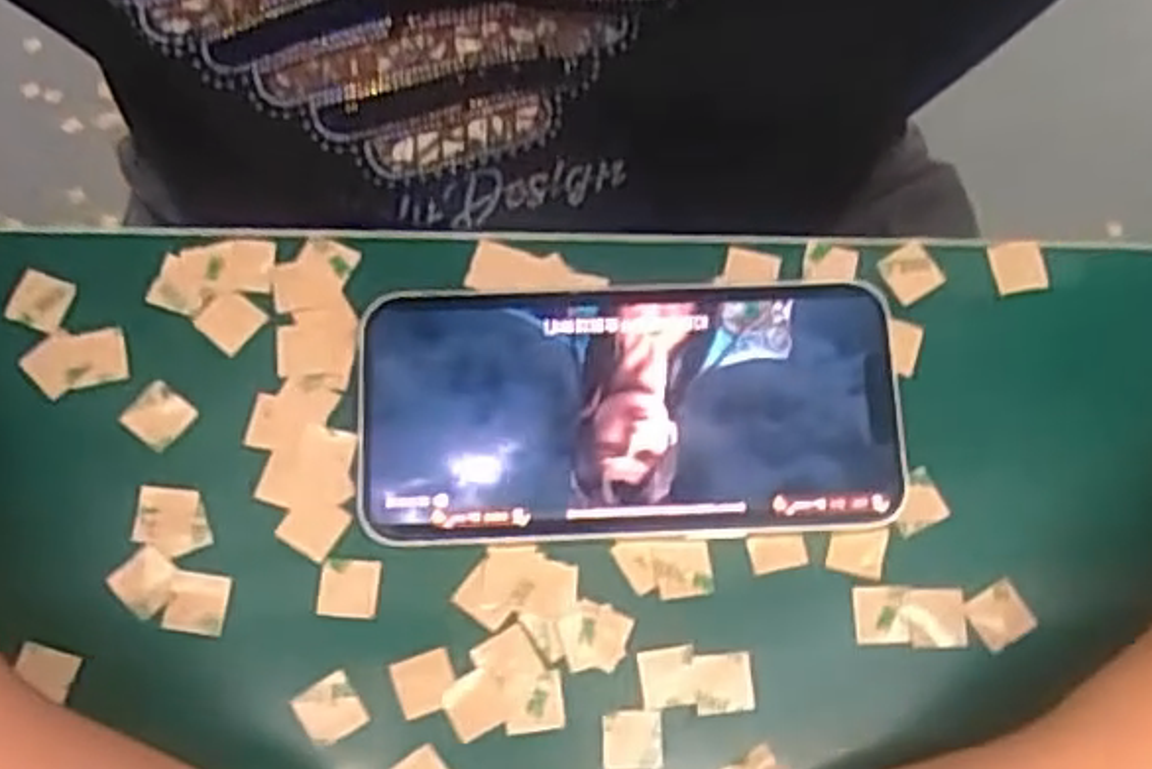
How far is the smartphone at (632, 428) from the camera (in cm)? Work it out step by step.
Edges: (361, 421), (898, 407)
Real span parallel to the image plane: about 14.7 cm
Span in the image = sqrt((898 - 361)^2 + (421 - 407)^2) = 537 px
Focal length: about 1160 px
Depth = focal length * real span / span in the image = 1160 * 14.7 / 537 = 31.8 cm
